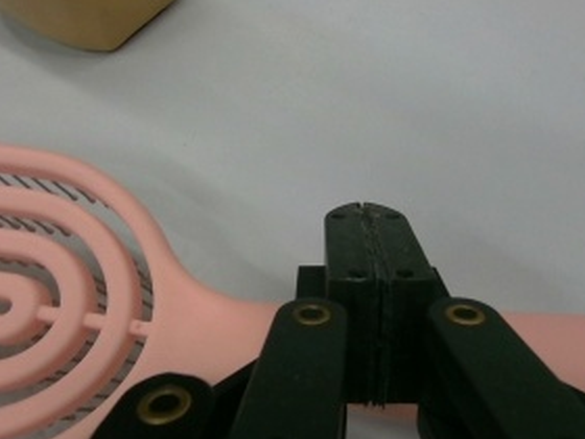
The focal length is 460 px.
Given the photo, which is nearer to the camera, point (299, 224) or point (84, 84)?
point (299, 224)

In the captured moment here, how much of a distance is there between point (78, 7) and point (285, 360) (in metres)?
0.161

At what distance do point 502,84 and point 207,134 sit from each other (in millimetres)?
114

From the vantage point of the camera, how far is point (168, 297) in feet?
0.285

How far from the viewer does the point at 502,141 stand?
0.156 meters

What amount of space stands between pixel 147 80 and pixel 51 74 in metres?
0.038

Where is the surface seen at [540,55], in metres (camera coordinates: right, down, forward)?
(0.101, -0.067, 0.178)

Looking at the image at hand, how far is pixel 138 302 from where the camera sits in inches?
3.43

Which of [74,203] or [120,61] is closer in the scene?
[74,203]

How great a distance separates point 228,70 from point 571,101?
0.132 meters

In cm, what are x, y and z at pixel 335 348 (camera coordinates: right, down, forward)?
(0.6, 1.7, 6.2)

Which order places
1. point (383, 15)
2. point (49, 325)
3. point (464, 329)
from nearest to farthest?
point (464, 329) → point (49, 325) → point (383, 15)

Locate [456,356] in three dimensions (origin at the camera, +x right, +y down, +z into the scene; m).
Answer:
(0.021, 0.018, 0.058)

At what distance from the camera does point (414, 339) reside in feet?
0.248

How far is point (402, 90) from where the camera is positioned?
0.170m

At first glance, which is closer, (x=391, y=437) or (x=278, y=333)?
(x=278, y=333)

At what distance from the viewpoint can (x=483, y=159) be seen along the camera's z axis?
0.153m

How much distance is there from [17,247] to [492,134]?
14.6 centimetres

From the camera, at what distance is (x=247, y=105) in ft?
0.555

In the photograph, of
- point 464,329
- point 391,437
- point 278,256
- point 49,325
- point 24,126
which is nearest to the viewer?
point 464,329

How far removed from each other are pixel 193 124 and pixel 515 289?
0.120 m

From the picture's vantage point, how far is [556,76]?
17.1 cm

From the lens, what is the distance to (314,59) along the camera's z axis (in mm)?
180
